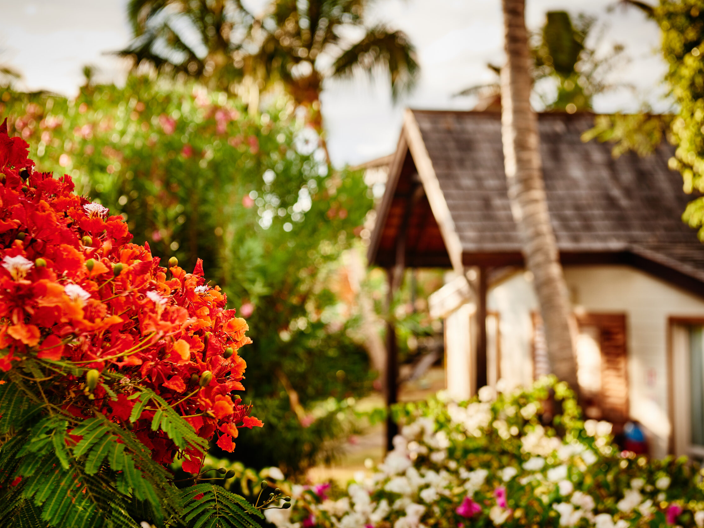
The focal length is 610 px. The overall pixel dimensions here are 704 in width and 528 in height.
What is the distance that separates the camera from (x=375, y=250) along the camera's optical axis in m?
11.3

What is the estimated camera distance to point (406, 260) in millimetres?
11995

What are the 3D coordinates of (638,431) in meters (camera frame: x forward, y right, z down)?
(8.22, 3.88, 2.27)

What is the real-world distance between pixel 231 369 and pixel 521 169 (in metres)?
5.17

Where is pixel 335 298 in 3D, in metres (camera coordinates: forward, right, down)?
(7.83, -0.22, 0.44)

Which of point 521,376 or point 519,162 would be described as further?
point 521,376

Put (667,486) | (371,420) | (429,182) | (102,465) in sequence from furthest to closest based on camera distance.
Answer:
1. (429,182)
2. (371,420)
3. (667,486)
4. (102,465)

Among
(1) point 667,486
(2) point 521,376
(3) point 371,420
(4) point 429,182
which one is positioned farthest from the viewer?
(2) point 521,376

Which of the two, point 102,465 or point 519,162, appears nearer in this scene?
point 102,465

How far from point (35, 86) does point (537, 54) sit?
16.6 meters

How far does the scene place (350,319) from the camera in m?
7.64

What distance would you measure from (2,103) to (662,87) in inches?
276

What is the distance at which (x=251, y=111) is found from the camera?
9.14 meters

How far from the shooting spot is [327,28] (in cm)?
1502

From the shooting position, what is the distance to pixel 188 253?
687cm

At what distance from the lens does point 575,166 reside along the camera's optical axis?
9.27 metres

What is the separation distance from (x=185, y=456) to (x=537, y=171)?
5.40 metres

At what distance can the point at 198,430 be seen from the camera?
1.46 m

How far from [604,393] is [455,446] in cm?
529

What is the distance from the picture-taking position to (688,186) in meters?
6.11

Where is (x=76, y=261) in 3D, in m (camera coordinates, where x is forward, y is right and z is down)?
(1.31, -0.60, 0.00)

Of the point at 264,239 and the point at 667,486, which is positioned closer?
the point at 667,486

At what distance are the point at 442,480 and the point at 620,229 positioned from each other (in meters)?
6.08
